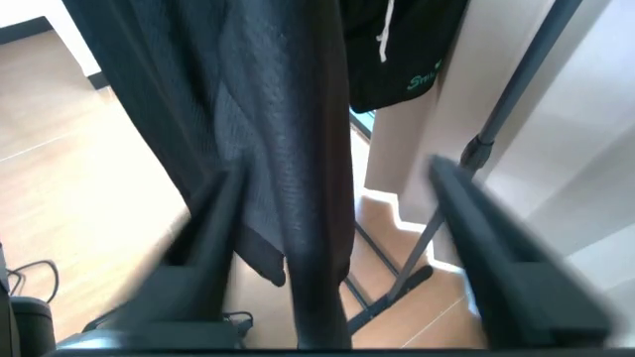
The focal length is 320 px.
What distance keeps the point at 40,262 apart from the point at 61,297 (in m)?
0.172

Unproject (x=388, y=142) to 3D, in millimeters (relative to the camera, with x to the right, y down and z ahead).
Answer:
(232, -124, 1043)

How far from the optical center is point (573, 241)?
0.652 metres

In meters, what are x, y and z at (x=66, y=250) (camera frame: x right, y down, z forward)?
(-0.900, 0.251, 1.138)

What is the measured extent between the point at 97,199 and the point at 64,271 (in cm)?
28.8

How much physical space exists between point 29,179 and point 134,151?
1.352ft

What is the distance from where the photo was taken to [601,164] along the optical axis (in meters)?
0.547

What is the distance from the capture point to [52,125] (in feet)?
4.815

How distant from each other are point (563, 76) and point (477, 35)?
0.581 ft

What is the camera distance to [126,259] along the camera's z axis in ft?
3.696

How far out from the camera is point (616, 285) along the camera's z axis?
2.035ft

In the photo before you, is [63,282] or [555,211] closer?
[555,211]

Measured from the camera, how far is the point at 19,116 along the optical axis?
4.900ft

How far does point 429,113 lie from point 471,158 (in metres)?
0.412

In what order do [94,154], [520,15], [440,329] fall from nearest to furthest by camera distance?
1. [520,15]
2. [440,329]
3. [94,154]

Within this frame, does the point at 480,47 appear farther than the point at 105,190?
No

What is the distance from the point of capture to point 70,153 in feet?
4.536

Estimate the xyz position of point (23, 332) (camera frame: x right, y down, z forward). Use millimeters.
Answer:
(-306, 159, 330)

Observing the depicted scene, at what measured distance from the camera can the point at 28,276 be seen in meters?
1.082

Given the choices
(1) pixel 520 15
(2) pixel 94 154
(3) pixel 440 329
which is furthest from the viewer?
(2) pixel 94 154

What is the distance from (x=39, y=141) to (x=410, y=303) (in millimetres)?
1701

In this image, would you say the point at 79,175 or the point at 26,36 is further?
the point at 26,36

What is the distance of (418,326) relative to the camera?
1.050 metres
